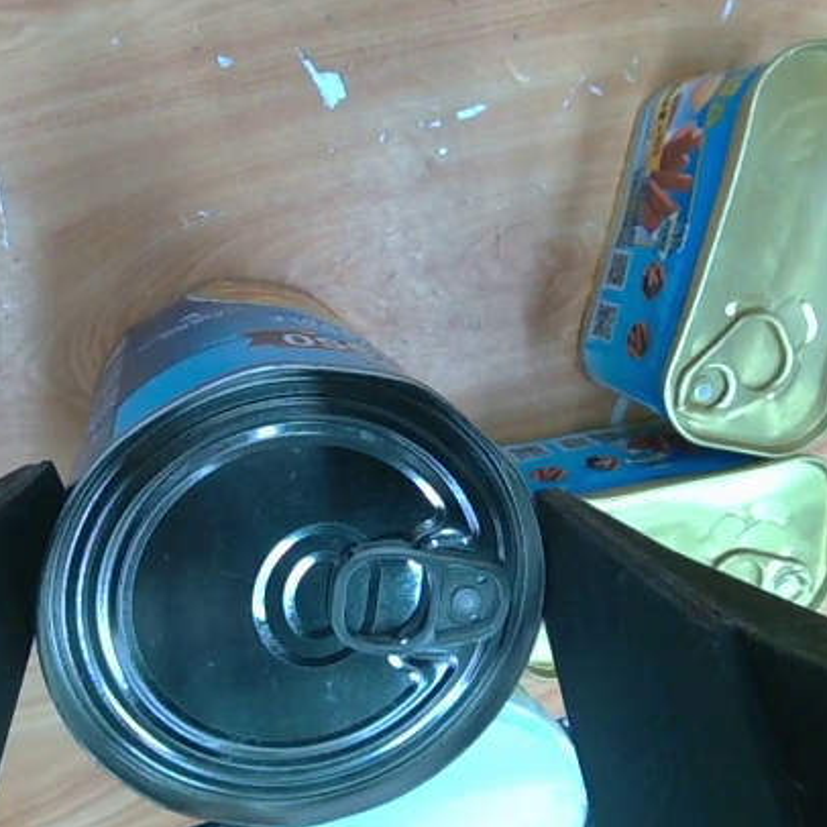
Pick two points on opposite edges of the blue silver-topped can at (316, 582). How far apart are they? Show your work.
Real size ~ 7.8 cm
Edges: (66, 503), (530, 650)
Size in pixels = sqrt((530 - 66)**2 + (650 - 503)**2) = 487 px
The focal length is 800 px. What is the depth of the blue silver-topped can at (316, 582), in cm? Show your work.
Depth = focal length * real size / size in pixels = 800 * 7.8 / 487 = 12.8 cm
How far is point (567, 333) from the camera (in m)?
0.25
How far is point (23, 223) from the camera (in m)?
0.21
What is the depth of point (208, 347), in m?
0.15
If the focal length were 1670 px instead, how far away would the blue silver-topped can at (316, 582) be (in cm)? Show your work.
Depth = focal length * real size / size in pixels = 1670 * 7.8 / 487 = 26.7 cm
